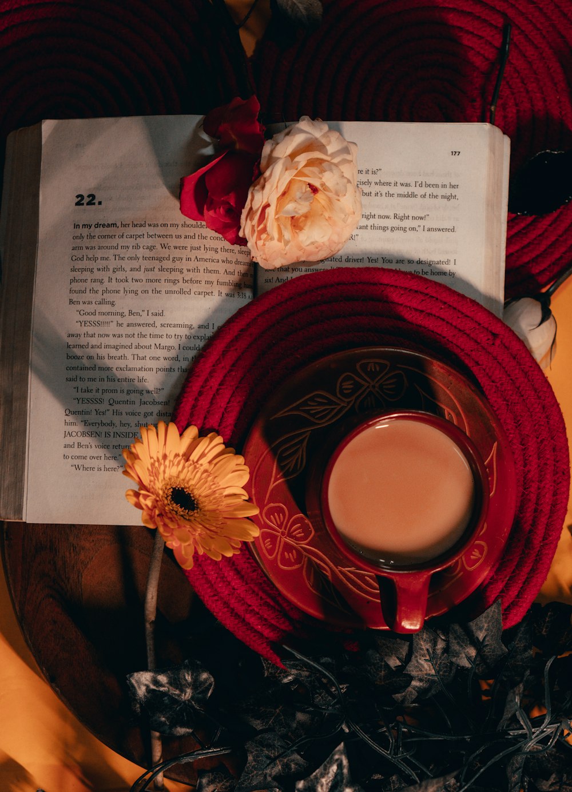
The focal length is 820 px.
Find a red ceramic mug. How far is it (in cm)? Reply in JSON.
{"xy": [400, 504], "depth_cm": 37.7}
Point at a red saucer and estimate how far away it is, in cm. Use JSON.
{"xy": [312, 428], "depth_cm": 39.8}
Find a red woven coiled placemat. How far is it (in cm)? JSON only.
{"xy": [354, 325], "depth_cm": 41.2}
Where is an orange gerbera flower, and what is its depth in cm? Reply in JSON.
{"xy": [191, 492], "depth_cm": 38.0}
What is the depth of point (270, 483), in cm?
39.8
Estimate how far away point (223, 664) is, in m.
0.415
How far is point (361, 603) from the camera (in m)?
0.400
